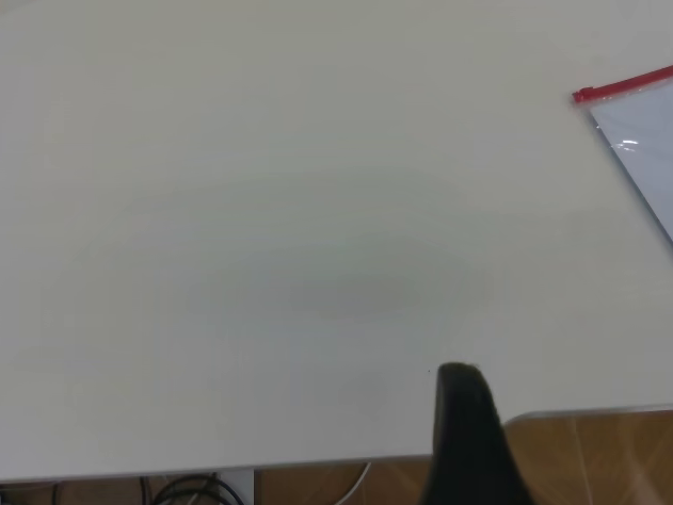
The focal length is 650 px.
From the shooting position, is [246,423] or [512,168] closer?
[246,423]

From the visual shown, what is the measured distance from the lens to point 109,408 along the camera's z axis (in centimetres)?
45.7

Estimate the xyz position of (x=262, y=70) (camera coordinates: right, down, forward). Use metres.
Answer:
(-0.066, -0.163, 0.590)

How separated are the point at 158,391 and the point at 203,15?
35.7cm

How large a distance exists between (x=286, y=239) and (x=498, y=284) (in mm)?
168

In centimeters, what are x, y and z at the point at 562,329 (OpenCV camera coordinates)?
(16.6, 5.7, 48.0)

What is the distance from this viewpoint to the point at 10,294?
1.629 ft

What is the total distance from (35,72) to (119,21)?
90 millimetres

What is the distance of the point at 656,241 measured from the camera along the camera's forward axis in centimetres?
51.3

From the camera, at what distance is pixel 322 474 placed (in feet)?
3.724

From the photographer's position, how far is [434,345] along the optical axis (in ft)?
1.559

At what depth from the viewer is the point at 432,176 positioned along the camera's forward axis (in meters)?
0.540

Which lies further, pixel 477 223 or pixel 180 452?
pixel 477 223

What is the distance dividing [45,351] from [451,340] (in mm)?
294

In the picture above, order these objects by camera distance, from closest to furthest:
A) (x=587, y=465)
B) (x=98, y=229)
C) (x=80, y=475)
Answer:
(x=80, y=475) < (x=98, y=229) < (x=587, y=465)

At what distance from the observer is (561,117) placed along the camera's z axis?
22.21 inches

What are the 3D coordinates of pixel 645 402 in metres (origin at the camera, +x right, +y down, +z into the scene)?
(0.216, 0.105, 0.456)

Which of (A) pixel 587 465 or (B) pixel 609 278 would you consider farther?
(A) pixel 587 465

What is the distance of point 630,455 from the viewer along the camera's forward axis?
1.156 meters

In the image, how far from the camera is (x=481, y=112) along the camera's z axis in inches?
22.36

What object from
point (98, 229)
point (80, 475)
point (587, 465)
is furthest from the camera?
point (587, 465)

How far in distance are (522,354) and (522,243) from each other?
0.091 metres

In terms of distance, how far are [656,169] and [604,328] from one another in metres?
0.153
